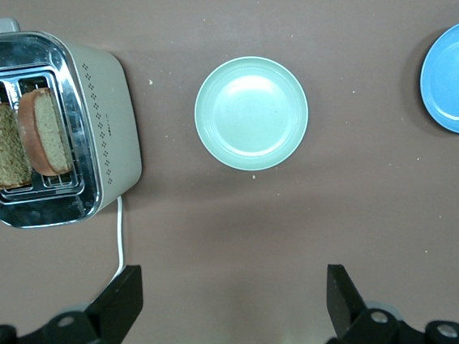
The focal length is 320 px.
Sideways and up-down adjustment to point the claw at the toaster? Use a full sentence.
Aiming the tool tip at the toaster without moving forward requires 21.4 centimetres to the left and 14.0 centimetres up.
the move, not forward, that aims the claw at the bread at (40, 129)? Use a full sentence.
The in-plane displacement between the gripper axis and the bread at (40, 129) amounts to 23.6 centimetres to the left and 7.2 centimetres up.
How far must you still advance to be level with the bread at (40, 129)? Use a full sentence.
In the gripper's forward direction, the gap from the tips to the bread at (40, 129) measures 19.9 centimetres.
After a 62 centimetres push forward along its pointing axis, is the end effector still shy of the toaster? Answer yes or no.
No
